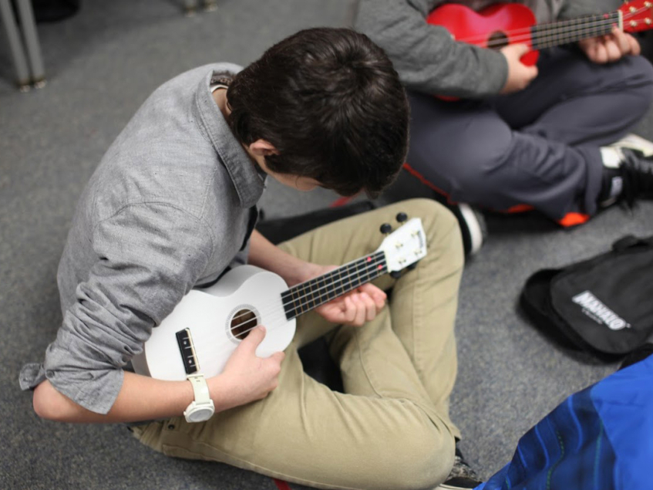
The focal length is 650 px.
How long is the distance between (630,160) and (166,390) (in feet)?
3.85

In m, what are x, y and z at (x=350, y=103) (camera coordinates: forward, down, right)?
(0.74, -0.16, 0.03)

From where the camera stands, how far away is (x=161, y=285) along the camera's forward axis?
77cm

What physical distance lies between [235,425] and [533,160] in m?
0.85

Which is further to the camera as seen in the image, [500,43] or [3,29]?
[3,29]

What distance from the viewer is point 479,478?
3.52 feet

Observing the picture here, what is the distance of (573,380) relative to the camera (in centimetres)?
125

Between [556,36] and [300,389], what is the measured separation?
946 mm

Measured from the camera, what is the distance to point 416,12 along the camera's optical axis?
1269 mm

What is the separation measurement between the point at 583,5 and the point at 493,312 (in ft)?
2.40

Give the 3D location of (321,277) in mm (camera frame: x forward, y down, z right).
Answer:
(1068, 53, -8)

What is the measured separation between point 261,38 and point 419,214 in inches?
40.1

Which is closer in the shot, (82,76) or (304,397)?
(304,397)

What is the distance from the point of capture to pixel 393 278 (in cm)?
119

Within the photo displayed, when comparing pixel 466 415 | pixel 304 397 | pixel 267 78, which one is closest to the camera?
pixel 267 78

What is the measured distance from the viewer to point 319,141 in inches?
29.7

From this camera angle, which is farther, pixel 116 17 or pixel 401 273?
pixel 116 17

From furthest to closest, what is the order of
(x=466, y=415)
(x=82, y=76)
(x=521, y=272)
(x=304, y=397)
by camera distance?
(x=82, y=76)
(x=521, y=272)
(x=466, y=415)
(x=304, y=397)

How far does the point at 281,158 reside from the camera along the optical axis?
793 millimetres

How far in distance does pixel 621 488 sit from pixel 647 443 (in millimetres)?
48

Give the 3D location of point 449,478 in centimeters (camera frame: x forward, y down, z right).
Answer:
(103, 37, 19)

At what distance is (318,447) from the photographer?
3.14 feet

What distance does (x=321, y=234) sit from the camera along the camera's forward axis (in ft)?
4.08
